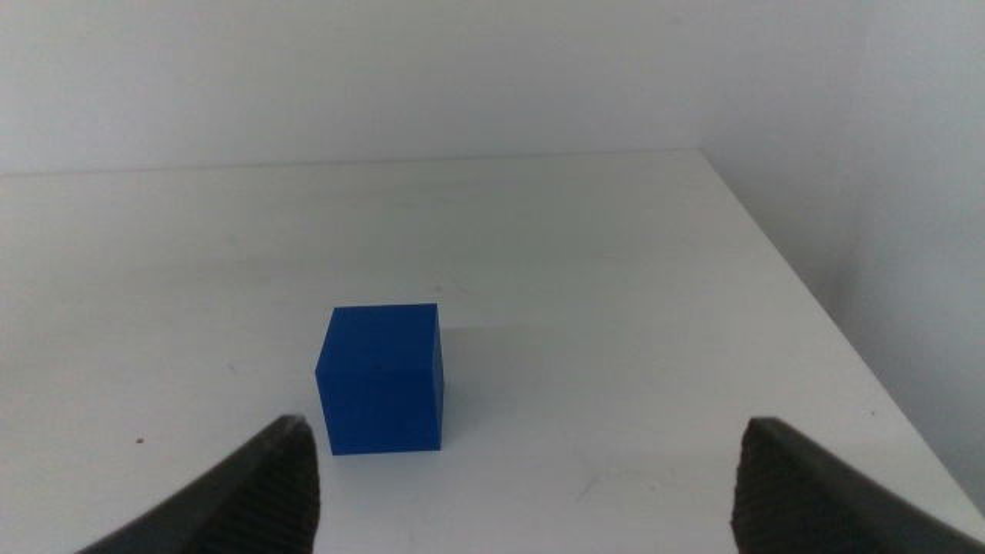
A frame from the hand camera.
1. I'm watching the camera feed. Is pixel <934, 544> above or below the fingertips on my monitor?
Pixel <934, 544> appears below the fingertips in the 2D image.
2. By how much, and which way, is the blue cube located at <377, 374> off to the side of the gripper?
5.5 cm to the left.
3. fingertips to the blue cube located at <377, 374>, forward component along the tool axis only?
16.3 cm in the pointing direction.
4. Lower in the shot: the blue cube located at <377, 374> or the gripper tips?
In the shot, the gripper tips appear lower than the blue cube located at <377, 374>.
